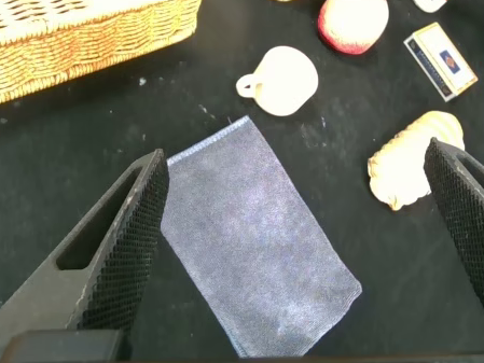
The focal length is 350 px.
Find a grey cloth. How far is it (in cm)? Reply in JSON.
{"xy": [276, 282], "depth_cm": 26.6}
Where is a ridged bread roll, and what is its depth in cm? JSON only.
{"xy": [396, 164], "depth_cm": 33.8}
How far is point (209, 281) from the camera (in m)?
0.252
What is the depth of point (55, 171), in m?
0.241
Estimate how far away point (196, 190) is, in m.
0.270
